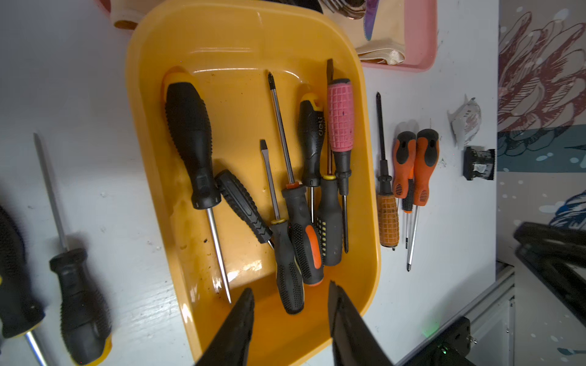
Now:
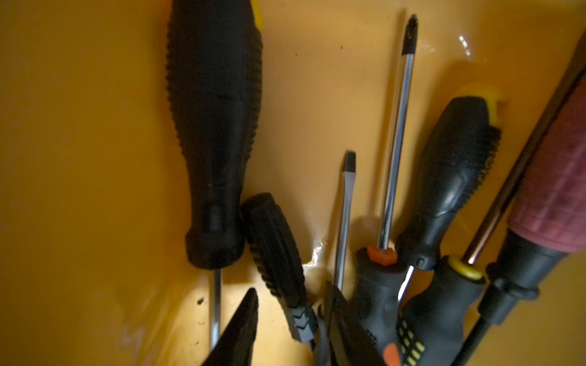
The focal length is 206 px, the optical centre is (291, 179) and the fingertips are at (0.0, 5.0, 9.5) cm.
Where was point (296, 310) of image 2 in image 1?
[257, 224]
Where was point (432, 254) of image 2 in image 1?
[315, 176]
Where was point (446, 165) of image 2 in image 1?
[305, 132]
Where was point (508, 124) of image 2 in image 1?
[323, 108]
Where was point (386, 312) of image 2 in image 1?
[301, 210]
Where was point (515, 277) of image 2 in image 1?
[341, 169]
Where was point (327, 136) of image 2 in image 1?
[248, 135]
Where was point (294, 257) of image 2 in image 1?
[246, 196]
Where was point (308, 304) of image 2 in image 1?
[263, 221]
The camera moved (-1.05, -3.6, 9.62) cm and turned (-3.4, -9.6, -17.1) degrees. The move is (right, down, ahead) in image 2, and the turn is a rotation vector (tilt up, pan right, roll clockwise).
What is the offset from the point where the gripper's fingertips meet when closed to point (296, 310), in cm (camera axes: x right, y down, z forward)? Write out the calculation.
In image 1: (257, 224)
Lens distortion: small
With the camera's turn undone = (257, 224) rotated by (3.4, 9.6, 17.1) degrees = (282, 204)
Disparity in y = 204 - 310 = -106 px
Pixels from centre = 204 - 179 = 25 px
Depth = (focal length · move down - pixels from centre · move ahead) / disparity = (206 · (-3.6) - 25 · 9.62) / (-106) = (-741.6 - 240.5) / (-106) = -982.1 / (-106) = 9.3 cm
Right of the camera ≈ 0.2 cm
Down from the camera ≈ 5.5 cm
Offset = (right, down, depth) - fingertips = (0.2, 5.5, 9.3) - (0.0, 5.0, 9.5) = (0.2, 0.5, -0.2) cm
Would closing now pinch that exact spot? yes
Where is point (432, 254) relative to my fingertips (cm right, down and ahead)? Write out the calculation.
In image 1: (315, 176)
Lens distortion: small
With the camera's turn undone = (315, 176) rotated by (3.4, 9.6, 17.1) degrees = (352, 176)
Disparity in x = 352 - 432 = -80 px
Pixels from centre = 352 - 291 = 61 px
Depth = (focal length · move right - pixels from centre · move ahead) / disparity = (206 · (-1.05) - 61 · 9.62) / (-80) = (-216.3 - 586.82) / (-80) = -803.12 / (-80) = 10.0 cm
Right of the camera ≈ 6.9 cm
Down from the camera ≈ 3.4 cm
Offset = (right, down, depth) - fingertips = (6.9, 3.4, 10.0) - (0.0, 5.0, 9.5) = (6.9, -1.6, 0.5) cm
Would closing now pinch that exact spot? no
